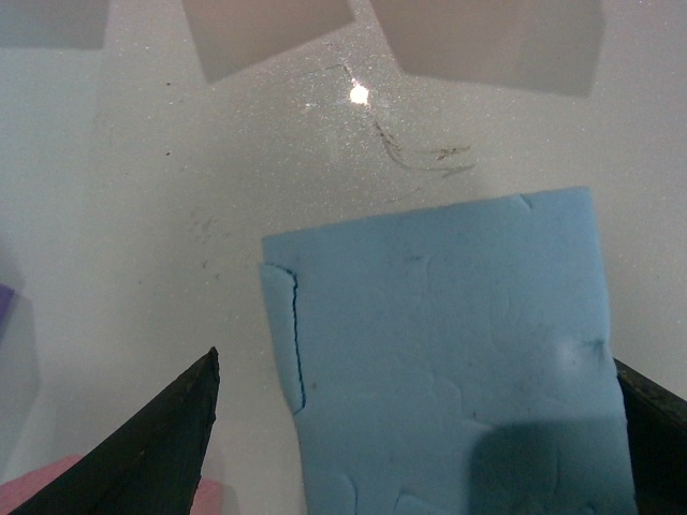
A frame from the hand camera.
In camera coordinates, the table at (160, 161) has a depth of 164 mm.
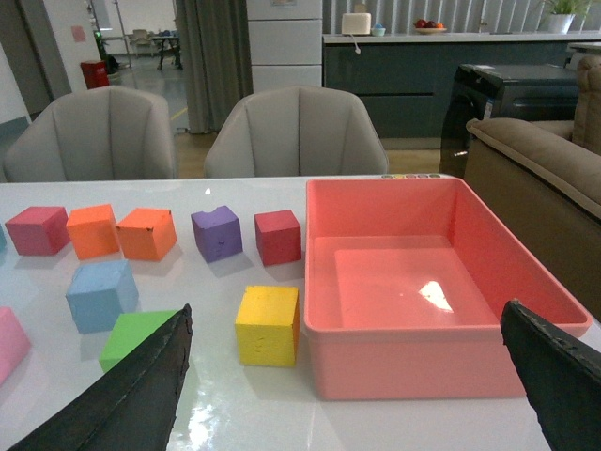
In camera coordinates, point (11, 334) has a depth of 405 mm.
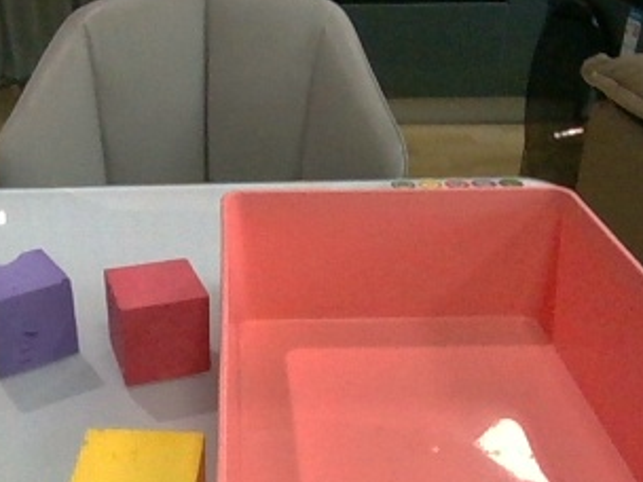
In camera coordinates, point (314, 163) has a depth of 1068 mm.
